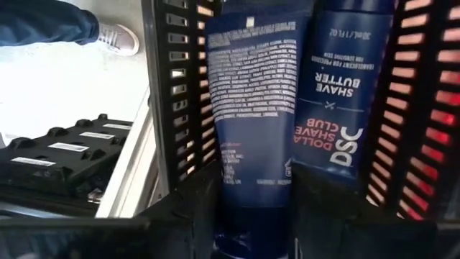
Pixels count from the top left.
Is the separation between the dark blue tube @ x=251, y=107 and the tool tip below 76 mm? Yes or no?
Yes.
